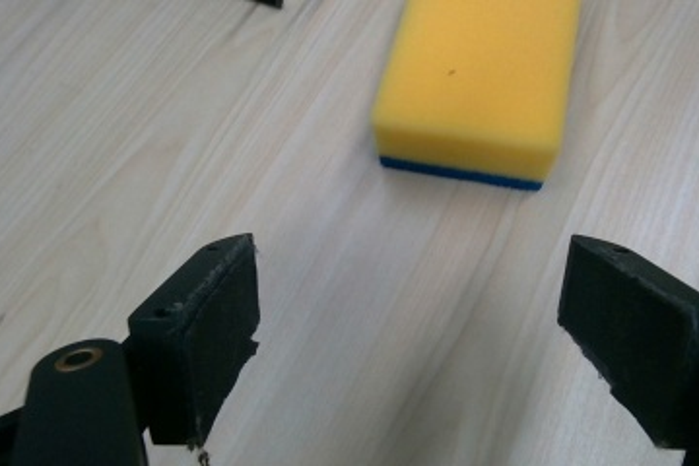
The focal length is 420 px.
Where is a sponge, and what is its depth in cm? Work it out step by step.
Pixel: (480, 82)
Opposite edges: (387, 69), (566, 97)
Size in the image = √((566 - 387)² + (97 - 69)²) = 181 px
Actual size ≈ 6.7 cm
Depth = focal length × actual size / size in the image = 420 × 6.7 / 181 = 15.5 cm
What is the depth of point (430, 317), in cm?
16.3
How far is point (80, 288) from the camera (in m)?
0.190
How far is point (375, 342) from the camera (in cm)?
16.3
